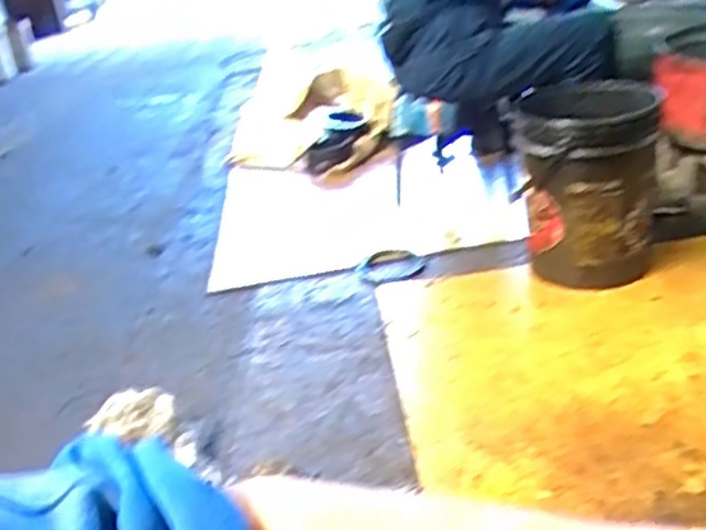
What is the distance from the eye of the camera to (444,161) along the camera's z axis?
7.933ft

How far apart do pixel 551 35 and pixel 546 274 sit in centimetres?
71.7

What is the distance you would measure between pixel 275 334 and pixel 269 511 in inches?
53.35

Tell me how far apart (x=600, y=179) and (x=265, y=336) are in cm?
77.6

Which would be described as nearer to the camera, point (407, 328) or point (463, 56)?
point (407, 328)

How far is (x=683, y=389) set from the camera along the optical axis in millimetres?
1278

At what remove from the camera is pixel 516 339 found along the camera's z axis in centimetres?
147.8

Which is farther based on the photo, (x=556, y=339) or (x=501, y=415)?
(x=556, y=339)

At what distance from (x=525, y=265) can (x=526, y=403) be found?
484mm

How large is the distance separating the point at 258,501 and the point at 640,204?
55.98 inches

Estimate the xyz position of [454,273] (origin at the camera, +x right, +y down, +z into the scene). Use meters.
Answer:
(0.244, 0.020, 1.773)

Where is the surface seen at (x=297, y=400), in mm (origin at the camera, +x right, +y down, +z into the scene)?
(-108, 264, 1432)

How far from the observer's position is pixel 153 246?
2249mm

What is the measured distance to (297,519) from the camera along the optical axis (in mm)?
268

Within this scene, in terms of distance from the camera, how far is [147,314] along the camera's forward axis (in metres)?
1.81

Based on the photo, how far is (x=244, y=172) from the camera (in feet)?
8.77

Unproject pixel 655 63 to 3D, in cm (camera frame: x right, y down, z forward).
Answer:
(83.2, -55.5, 202.4)

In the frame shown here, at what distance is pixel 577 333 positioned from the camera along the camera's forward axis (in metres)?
1.46

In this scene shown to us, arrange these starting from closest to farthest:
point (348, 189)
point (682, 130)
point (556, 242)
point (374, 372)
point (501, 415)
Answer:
point (501, 415) < point (374, 372) < point (556, 242) < point (682, 130) < point (348, 189)

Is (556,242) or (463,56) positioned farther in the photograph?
(463,56)

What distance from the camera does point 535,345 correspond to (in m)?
1.45

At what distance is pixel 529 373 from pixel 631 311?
0.954 feet

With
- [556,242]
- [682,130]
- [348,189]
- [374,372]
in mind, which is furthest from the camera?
[348,189]
